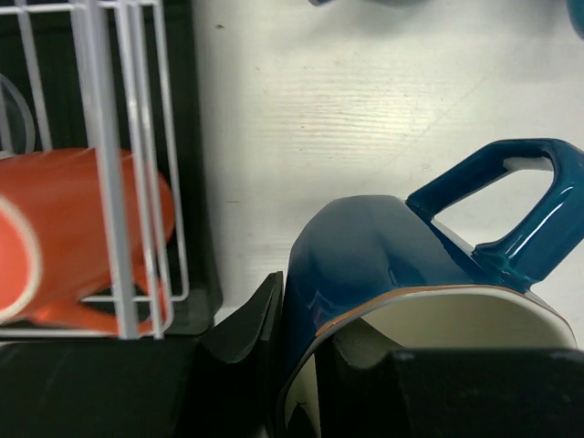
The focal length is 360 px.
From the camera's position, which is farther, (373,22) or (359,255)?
(373,22)

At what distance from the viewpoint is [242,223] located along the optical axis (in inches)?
11.37

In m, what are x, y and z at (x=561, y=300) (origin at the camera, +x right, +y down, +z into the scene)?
(0.210, 0.061, 0.284)

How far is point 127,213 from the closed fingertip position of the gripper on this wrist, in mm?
94

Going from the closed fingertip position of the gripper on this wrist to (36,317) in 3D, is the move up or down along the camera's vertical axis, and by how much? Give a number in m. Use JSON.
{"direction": "down", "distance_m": 0.021}

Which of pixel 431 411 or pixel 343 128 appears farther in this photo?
pixel 343 128

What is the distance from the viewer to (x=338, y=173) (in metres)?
0.28

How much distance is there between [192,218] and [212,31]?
140 mm

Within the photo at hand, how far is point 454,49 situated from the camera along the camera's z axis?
0.26 meters

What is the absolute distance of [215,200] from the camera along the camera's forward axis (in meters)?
0.29

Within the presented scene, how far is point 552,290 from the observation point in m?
0.28

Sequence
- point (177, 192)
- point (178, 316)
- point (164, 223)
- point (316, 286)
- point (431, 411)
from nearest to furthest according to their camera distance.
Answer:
point (431, 411), point (316, 286), point (164, 223), point (177, 192), point (178, 316)

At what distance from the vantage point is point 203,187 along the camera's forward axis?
9.71 inches

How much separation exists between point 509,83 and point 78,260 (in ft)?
0.96

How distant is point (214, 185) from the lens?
0.28 metres

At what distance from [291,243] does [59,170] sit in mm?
168

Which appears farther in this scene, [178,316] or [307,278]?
[178,316]

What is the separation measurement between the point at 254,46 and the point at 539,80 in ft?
0.68

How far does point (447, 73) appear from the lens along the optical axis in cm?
25.8

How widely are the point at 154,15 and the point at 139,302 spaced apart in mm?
193

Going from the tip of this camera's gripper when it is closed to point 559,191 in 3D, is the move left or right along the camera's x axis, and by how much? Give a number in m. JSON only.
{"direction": "right", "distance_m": 0.061}

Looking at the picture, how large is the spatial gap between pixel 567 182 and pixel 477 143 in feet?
0.67

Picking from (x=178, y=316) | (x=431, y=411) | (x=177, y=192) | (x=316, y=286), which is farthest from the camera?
(x=178, y=316)

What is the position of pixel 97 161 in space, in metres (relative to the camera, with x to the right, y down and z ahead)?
(-0.104, -0.033, 0.183)

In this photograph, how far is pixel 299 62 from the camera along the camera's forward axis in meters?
0.26

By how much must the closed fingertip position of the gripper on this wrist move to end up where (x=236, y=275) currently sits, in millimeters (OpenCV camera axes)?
(-50, 24, 148)

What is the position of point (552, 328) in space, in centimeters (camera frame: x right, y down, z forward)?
(7.0, 2.9, 9.9)
